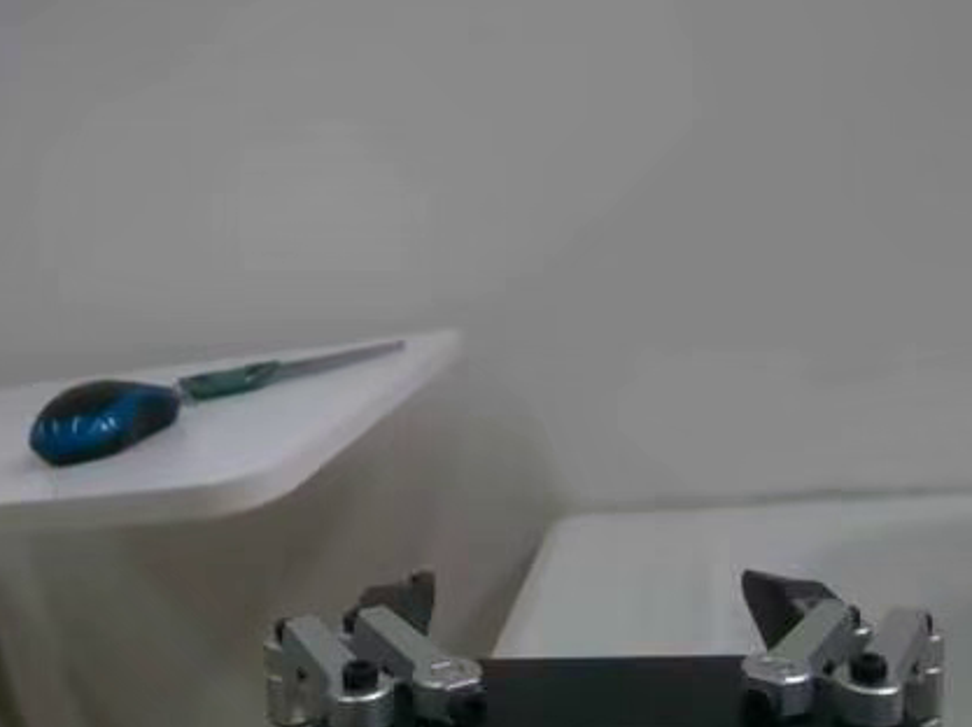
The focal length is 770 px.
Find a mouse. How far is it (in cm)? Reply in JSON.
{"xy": [106, 415], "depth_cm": 42.9}
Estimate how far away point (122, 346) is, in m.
0.788
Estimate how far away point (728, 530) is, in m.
0.678
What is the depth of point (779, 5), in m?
0.596
